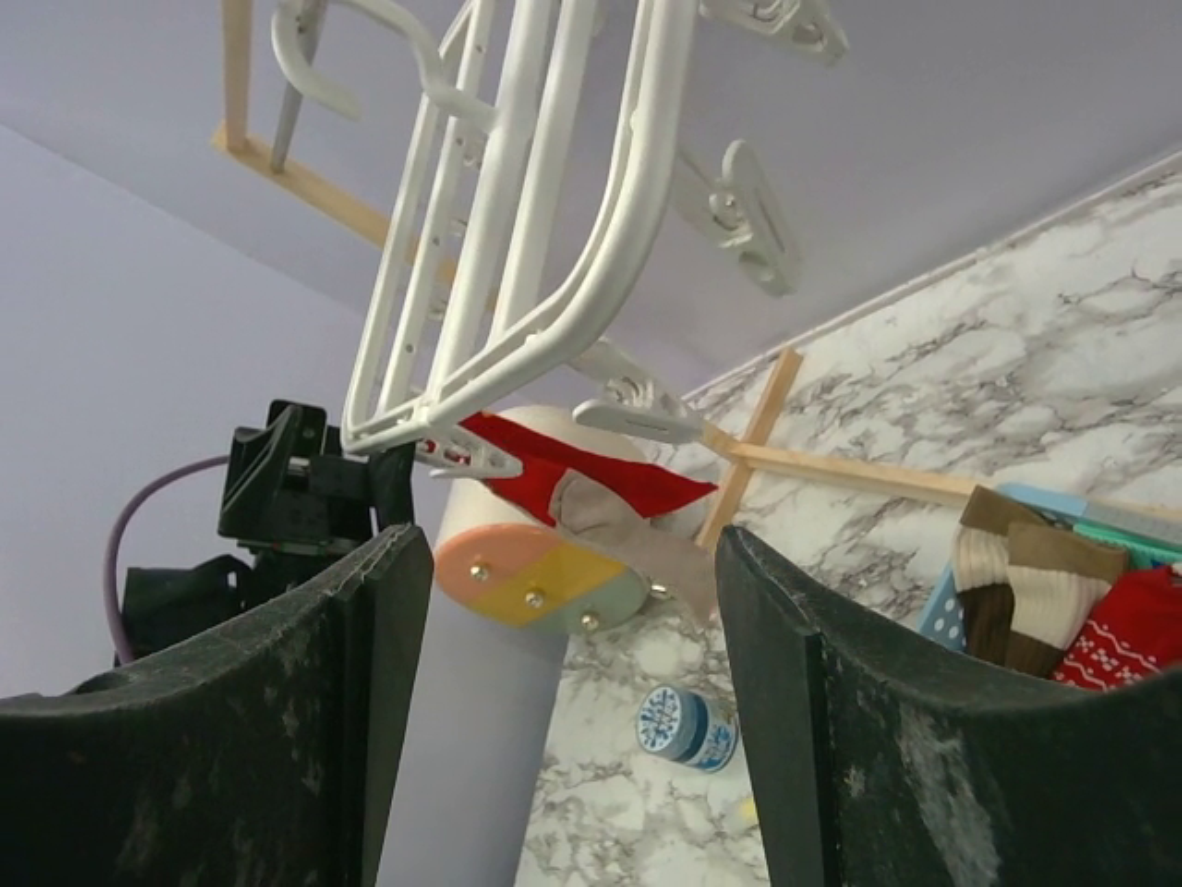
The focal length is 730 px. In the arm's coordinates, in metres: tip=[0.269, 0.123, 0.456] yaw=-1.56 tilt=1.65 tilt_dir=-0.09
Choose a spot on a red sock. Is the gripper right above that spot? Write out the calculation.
Red sock: pixel (1131, 638)
Spot straight below the gripper: right of the image
Offset right in the image ≈ 0.007 m (as if seen from straight overhead; perspective puts the point's pixel left of the landing spot)
Offset up in the image ≈ 0.125 m
Image right, in the arm's axes = (cos(yaw), sin(yaw)) = (cos(-1.56), sin(-1.56)) = (0.011, -1.000)
Image up, in the arm's axes = (-sin(yaw), cos(yaw)) = (1.000, 0.011)
Move = offset right · image right + offset up · image up = 0.007 · (0.011, -1.000) + 0.125 · (1.000, 0.011) = (0.125, -0.006) m
New position = tip + move = (0.269, 0.123) + (0.125, -0.006) = (0.394, 0.117) m
Distance to move = √(0.125² + (-0.006)²) = 0.125 m
Lined up (within 0.02 m)? 0.125 ≥ 0.02, so no
